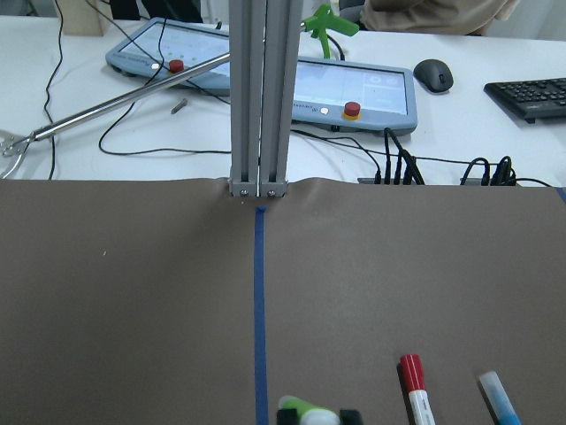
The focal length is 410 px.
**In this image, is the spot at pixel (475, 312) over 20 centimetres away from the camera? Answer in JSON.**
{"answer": true}

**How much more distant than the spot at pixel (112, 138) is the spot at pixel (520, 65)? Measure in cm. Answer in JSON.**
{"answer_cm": 35}

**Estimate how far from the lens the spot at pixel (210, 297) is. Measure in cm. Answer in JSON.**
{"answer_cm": 39}

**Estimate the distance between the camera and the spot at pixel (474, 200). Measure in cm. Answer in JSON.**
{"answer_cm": 53}

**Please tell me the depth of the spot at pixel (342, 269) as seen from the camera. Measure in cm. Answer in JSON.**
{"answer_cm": 43}

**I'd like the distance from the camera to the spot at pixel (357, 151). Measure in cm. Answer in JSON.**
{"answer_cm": 76}

